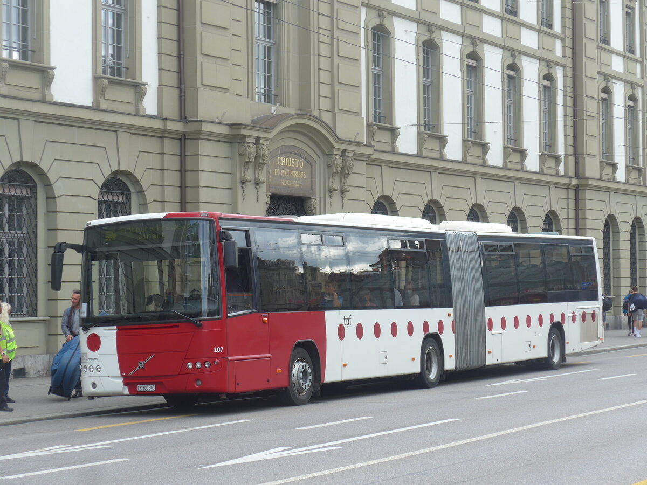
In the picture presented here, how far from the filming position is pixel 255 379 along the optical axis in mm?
14367

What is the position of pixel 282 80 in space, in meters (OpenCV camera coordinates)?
(-1.07, -4.23, 26.47)

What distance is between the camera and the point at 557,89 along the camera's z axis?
129 ft

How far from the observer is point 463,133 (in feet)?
111

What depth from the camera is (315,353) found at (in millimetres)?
15820

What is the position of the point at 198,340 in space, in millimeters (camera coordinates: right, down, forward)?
(-1696, 1324, 13758)

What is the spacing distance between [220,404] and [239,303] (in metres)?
2.74

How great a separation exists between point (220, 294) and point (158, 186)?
9.46m

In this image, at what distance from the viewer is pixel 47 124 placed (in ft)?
67.1

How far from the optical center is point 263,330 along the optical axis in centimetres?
1459

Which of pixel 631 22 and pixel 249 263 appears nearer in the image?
pixel 249 263

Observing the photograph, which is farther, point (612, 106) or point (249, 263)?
point (612, 106)

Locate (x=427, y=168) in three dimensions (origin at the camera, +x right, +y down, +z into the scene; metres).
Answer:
(3.26, -2.30, 31.72)

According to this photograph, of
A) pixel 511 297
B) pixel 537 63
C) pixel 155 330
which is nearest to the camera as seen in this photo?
pixel 155 330

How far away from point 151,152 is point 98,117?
1.79 m

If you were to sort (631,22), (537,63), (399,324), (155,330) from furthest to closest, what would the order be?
1. (631,22)
2. (537,63)
3. (399,324)
4. (155,330)

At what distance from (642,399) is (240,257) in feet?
20.6

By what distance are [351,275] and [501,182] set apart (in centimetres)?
1986

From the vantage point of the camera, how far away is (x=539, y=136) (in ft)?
125

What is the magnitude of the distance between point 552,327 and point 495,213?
490 inches

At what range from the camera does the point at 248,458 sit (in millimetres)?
9719

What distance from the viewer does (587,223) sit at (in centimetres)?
4022
